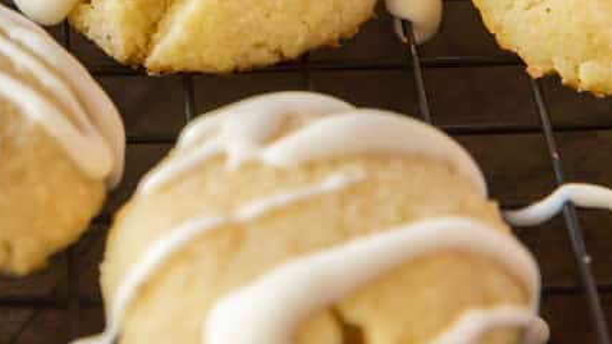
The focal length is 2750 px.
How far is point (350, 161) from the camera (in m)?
0.374
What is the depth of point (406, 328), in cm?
35.8
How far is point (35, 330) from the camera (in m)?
0.388
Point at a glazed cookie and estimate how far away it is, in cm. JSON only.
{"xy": [311, 275], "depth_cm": 35.8}
